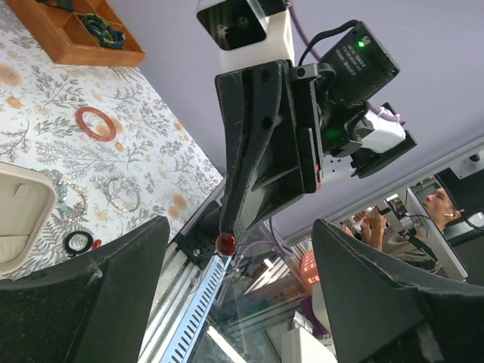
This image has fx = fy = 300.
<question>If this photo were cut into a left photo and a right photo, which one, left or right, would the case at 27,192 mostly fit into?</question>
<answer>left</answer>
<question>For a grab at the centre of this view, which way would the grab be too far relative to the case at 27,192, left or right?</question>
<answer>right</answer>
